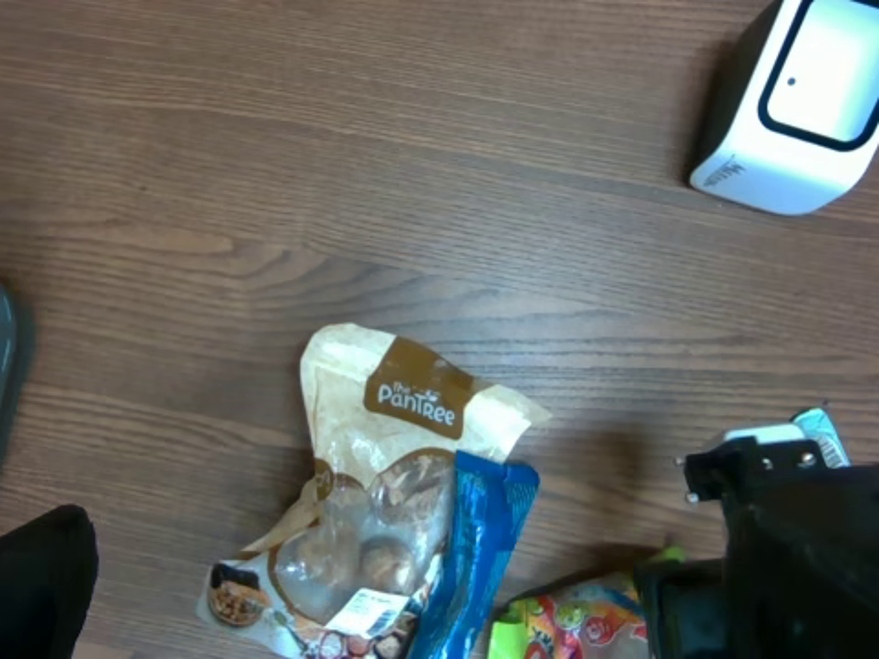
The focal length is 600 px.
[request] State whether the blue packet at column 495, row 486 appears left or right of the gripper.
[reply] right
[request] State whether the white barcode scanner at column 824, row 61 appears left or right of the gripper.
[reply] right
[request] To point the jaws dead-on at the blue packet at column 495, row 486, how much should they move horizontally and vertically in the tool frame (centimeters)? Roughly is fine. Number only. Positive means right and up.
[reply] [6, -18]
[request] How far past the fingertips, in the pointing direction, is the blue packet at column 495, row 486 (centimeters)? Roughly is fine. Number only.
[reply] 23
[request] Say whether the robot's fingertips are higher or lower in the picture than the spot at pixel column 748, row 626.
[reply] higher
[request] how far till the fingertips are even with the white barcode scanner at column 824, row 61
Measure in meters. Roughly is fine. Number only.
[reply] 0.32
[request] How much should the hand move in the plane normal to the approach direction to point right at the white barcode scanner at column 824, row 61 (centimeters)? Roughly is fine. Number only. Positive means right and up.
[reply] [25, 6]
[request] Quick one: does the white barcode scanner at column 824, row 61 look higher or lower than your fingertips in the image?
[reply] higher
